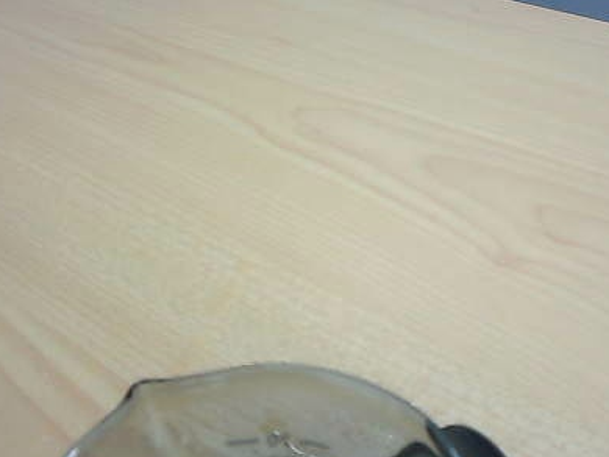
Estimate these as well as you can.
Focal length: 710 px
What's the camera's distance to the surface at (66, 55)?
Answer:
Approximately 36.2 cm.
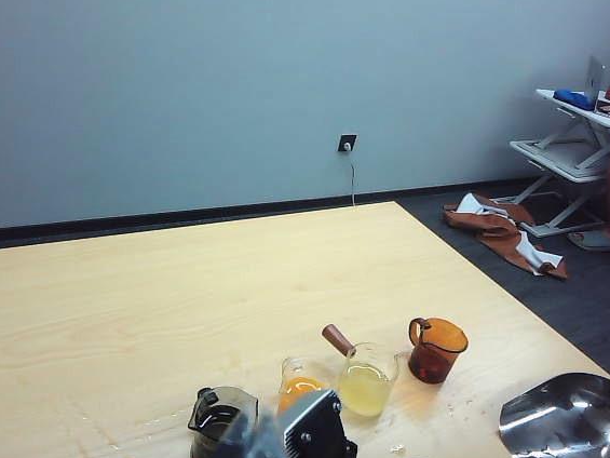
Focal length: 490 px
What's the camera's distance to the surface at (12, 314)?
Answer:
Approximately 56.8 cm.
